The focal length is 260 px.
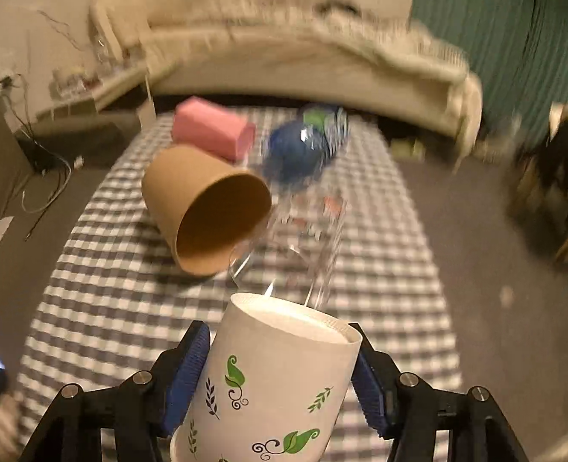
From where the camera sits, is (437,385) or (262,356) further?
(437,385)

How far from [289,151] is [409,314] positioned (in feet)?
0.673

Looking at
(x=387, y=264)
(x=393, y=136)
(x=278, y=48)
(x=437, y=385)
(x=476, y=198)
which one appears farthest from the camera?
(x=393, y=136)

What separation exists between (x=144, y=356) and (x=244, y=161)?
23.8 cm

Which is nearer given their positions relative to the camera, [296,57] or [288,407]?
[288,407]

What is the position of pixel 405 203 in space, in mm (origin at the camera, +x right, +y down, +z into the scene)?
(147, -36, 295)

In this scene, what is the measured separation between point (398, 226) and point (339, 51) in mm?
1169

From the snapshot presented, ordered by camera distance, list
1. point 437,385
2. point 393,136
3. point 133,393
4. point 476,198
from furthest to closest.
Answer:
point 393,136 > point 476,198 > point 437,385 > point 133,393

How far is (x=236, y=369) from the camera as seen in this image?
0.243 feet

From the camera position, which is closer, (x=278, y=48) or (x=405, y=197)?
(x=405, y=197)

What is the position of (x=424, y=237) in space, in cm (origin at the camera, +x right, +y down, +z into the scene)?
(15.5, 0.4, 26.0)

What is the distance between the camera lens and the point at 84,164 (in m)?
0.634

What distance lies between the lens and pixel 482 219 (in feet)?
3.831

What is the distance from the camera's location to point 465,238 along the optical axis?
1.047 meters

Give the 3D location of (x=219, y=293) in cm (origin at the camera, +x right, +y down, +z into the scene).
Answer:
(-5.0, 4.8, 19.7)

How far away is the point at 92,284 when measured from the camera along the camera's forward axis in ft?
0.605

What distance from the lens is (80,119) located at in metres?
0.567

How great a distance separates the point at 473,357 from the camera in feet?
2.200

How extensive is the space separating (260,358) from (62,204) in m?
0.745

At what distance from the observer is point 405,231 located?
26.2cm

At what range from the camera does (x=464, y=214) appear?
3.803 feet

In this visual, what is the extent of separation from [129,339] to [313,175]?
0.809 ft

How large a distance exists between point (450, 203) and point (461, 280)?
49.6 cm
